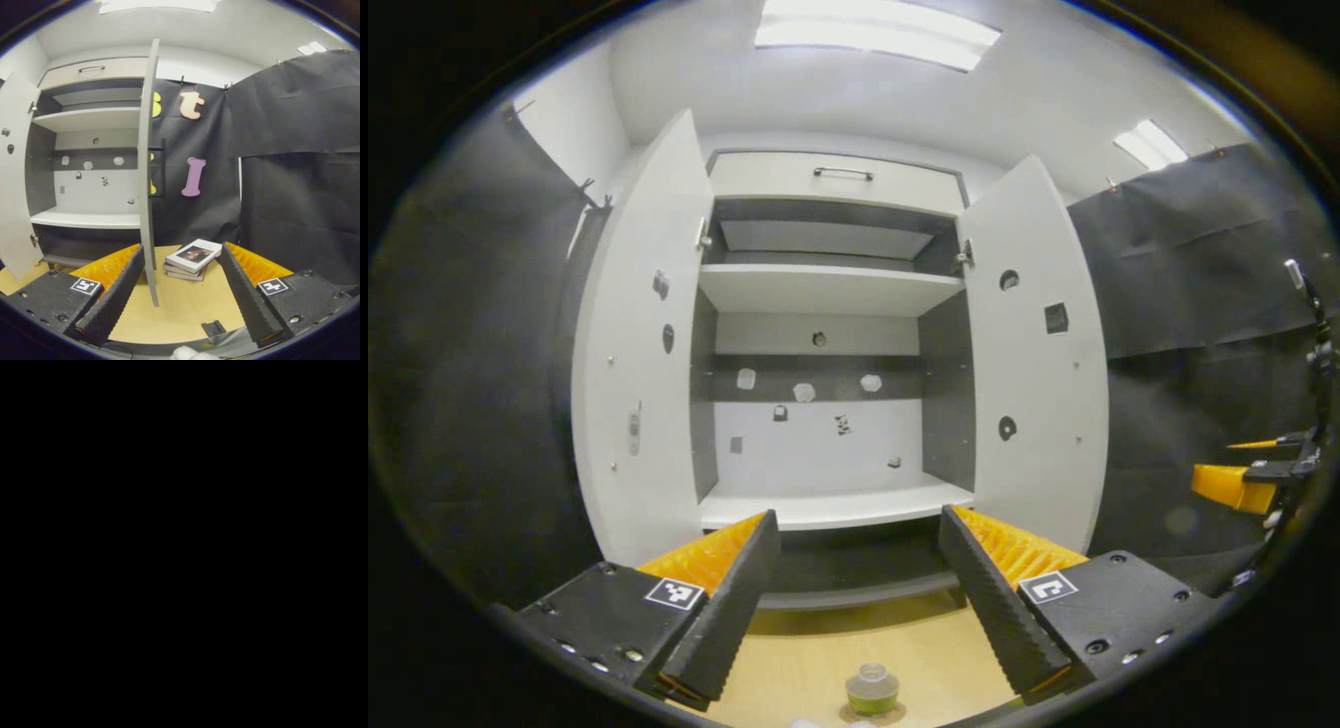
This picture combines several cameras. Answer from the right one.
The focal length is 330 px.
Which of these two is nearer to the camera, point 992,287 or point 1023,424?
point 1023,424

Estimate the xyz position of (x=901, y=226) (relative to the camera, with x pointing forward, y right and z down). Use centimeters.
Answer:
(58.9, 9.5, -31.4)

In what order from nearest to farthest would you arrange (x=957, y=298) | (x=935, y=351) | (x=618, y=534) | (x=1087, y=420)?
(x=618, y=534)
(x=1087, y=420)
(x=957, y=298)
(x=935, y=351)

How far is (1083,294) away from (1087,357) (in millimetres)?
81

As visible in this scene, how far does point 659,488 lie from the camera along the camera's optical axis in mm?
268

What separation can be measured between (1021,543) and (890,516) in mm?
390

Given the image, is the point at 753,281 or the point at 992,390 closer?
the point at 992,390

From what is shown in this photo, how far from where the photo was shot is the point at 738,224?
1.849ft

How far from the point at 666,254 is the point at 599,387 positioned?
0.640 ft

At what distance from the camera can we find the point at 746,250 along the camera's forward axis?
698mm

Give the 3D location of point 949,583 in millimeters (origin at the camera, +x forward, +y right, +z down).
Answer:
(440, 170, 449)

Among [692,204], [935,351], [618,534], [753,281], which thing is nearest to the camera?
[618,534]

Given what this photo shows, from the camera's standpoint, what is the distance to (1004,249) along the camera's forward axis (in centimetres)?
42.0

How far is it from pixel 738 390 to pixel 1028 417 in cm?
56.2

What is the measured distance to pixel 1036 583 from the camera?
61mm

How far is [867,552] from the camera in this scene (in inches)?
23.92

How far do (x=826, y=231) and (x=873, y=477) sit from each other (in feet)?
2.017

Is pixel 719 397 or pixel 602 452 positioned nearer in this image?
pixel 602 452

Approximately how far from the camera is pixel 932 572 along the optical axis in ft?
1.600

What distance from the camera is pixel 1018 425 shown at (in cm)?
38.9

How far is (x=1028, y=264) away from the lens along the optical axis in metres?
0.373

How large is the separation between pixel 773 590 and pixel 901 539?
344mm

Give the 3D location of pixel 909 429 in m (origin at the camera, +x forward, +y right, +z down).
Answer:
(0.727, 0.130, 0.172)
